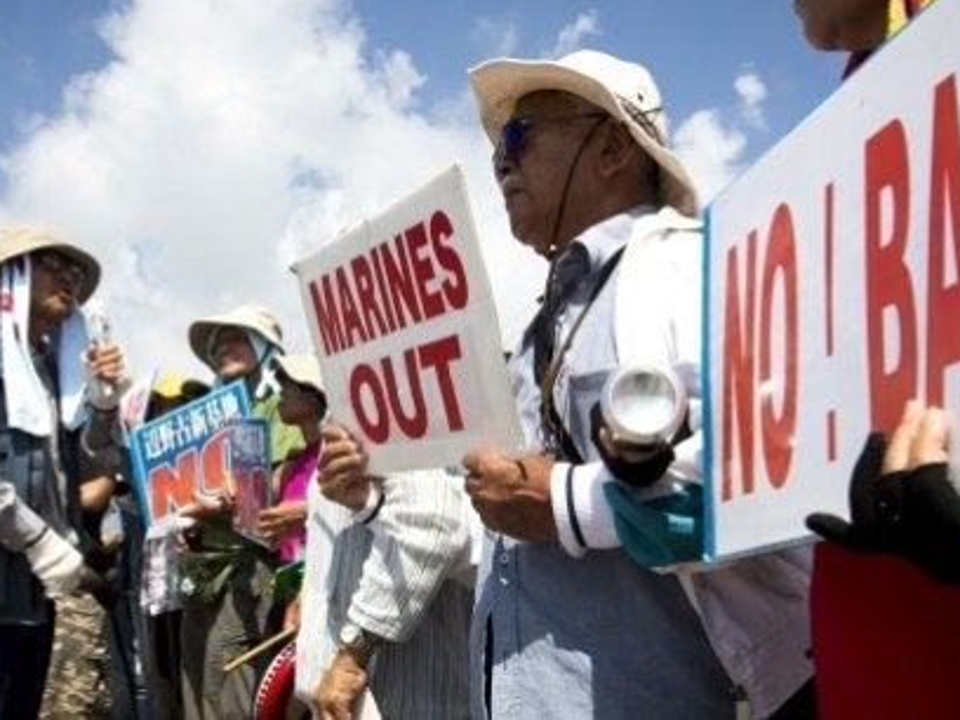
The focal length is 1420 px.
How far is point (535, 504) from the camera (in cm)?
168.9
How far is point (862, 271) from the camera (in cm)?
124.0
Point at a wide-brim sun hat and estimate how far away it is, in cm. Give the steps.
Pixel: (596, 90)
Edge pixels: (485, 62), (697, 191)
Apparent span = √((697 − 485)² + (191 − 62)²) = 248 px
True span ≈ 34.4 cm
Depth = focal length × true span / apparent span = 1420 × 34.4 / 248 = 197.0 cm
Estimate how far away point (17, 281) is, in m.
2.944
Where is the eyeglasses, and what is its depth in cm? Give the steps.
Pixel: (523, 128)
Edge pixels: (492, 151), (608, 114)
Apparent span = √((608 − 492)² + (151 − 114)²) = 122 px
True span ≈ 17.4 cm
Depth = focal length × true span / apparent span = 1420 × 17.4 / 122 = 202.5 cm
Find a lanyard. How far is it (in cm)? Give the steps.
Pixel: (551, 372)
Edge pixels: (544, 448), (617, 250)
Apparent span = √((617 − 544)² + (448 − 250)²) = 211 px
True span ≈ 26.9 cm
Depth = focal length × true span / apparent span = 1420 × 26.9 / 211 = 181.0 cm
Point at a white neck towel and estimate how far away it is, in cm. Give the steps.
Pixel: (22, 358)
Edge pixels: (12, 260), (50, 434)
Apparent span = √((50 − 12)² + (434 − 260)²) = 178 px
True span ≈ 35.0 cm
Depth = focal length × true span / apparent span = 1420 × 35.0 / 178 = 279.2 cm
